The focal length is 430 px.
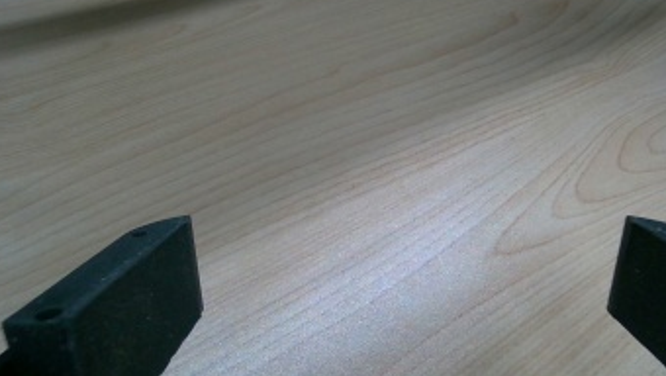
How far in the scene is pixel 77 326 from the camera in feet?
0.192

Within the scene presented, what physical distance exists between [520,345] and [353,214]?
66 millimetres

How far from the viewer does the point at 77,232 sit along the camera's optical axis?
14.3 cm

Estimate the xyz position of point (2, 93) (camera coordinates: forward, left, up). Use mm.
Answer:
(199, 146, 42)

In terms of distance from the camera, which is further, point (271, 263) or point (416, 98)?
point (416, 98)

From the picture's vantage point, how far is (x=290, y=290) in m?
0.126

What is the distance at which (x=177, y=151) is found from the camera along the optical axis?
17.1cm

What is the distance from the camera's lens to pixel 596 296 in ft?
0.401

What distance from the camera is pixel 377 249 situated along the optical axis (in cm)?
13.6

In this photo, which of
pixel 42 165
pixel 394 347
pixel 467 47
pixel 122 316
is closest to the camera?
pixel 122 316

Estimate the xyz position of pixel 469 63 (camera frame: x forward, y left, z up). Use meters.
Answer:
(0.219, -0.071, 0.065)

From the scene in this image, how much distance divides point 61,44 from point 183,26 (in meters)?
0.061

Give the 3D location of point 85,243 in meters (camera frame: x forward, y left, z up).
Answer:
(0.139, 0.078, -0.018)

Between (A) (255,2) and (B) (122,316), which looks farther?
(A) (255,2)

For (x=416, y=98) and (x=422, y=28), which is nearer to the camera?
(x=416, y=98)

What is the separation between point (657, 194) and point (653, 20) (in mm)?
174

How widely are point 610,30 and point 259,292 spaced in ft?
0.854

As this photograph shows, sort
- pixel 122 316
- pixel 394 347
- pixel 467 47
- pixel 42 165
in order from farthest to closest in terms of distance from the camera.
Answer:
pixel 467 47 > pixel 42 165 > pixel 394 347 > pixel 122 316

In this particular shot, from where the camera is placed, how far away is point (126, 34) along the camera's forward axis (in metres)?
0.240

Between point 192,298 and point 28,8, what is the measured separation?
258 mm

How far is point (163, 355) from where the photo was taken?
7.9 centimetres

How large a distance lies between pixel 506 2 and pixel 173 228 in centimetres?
27.4

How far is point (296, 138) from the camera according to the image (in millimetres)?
176
